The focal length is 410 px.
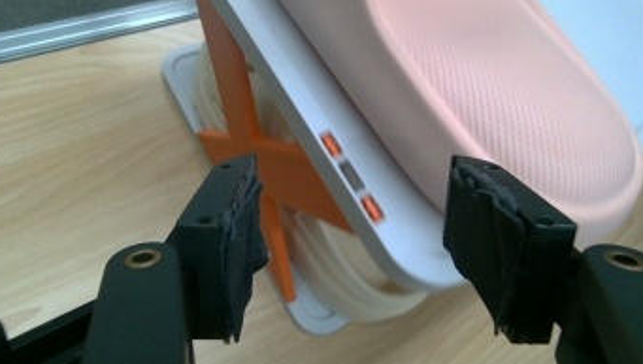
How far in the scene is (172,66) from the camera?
33.9 centimetres

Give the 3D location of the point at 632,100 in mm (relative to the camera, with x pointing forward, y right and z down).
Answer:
(195, 147, -38)

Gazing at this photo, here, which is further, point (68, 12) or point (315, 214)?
point (68, 12)

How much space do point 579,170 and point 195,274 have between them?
121 mm

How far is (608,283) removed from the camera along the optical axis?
2.50 inches

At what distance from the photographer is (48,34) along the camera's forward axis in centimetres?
107.1

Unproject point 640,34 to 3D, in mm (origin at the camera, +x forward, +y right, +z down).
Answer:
(221, 171, -79)

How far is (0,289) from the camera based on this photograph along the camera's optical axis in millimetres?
247

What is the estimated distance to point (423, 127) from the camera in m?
0.13

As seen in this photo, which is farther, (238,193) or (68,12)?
(68,12)

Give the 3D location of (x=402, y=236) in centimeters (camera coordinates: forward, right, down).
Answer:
(13.5, 2.7, 1.8)

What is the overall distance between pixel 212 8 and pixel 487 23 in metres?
0.12

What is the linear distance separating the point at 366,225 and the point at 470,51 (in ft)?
0.24

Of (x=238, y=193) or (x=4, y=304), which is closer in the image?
(x=238, y=193)

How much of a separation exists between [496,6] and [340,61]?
6.8cm

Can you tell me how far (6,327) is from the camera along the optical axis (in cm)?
24.0

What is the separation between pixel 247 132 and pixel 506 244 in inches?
6.04

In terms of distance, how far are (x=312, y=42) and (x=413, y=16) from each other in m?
0.04

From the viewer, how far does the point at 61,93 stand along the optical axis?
1.026 ft

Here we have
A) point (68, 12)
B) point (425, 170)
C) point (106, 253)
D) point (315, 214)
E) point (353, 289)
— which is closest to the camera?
point (425, 170)

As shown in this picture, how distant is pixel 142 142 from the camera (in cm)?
31.1

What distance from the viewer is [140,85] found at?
1.088ft

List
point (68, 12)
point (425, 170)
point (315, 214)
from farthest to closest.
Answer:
point (68, 12)
point (315, 214)
point (425, 170)
